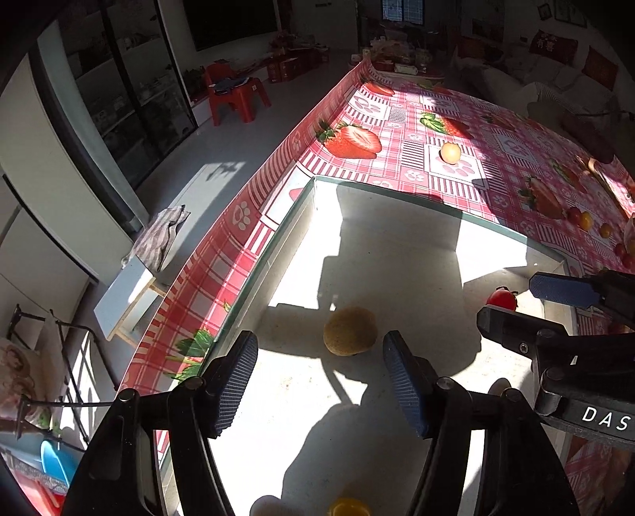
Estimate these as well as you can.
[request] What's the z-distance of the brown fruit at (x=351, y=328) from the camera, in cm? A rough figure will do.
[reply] 12
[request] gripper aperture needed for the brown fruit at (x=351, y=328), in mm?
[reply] 27
